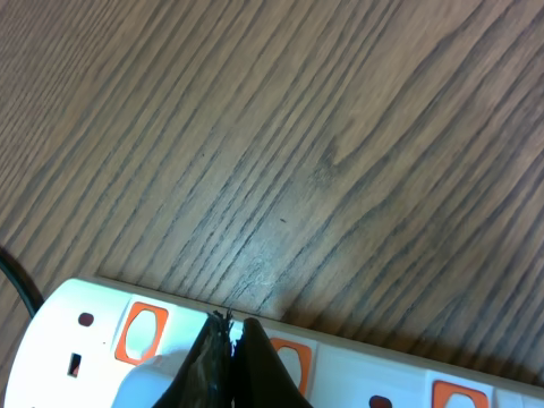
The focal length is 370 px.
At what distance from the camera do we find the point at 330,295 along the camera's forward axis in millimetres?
152

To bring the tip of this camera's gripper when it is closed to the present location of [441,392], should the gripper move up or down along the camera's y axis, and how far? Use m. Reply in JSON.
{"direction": "down", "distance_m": 0.026}

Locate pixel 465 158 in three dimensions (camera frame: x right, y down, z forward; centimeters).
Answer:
(7.7, -1.8, 15.4)

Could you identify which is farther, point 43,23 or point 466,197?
point 43,23

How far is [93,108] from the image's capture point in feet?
0.604

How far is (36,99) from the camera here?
190 millimetres

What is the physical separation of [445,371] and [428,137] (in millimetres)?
89

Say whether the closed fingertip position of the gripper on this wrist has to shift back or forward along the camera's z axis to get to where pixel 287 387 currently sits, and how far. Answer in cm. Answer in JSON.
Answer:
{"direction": "back", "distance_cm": 3.3}

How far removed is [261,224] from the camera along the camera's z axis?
16.1 cm

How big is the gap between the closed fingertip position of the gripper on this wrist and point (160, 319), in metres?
0.057

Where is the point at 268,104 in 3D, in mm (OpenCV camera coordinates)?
(-2, -46, 170)

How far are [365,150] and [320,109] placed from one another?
0.027 m

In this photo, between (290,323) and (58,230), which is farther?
(58,230)

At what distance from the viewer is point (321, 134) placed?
16.4 centimetres

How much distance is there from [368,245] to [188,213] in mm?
80

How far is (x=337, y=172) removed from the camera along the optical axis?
160mm

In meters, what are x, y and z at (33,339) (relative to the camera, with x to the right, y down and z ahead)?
(-0.096, 0.055, 0.140)

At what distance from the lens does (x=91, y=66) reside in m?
0.189

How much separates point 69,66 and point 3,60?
0.047 meters

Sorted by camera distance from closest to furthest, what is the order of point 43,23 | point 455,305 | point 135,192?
point 455,305
point 135,192
point 43,23

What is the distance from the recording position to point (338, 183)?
0.159 m

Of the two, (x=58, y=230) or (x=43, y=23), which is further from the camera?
(x=43, y=23)

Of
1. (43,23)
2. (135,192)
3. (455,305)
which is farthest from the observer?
(43,23)

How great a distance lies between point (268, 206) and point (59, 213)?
107mm

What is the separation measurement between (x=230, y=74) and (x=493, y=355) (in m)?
0.159

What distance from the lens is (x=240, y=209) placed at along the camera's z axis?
0.537ft

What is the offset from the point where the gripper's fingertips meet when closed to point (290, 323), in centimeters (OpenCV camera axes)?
(1.6, 1.5, 5.8)
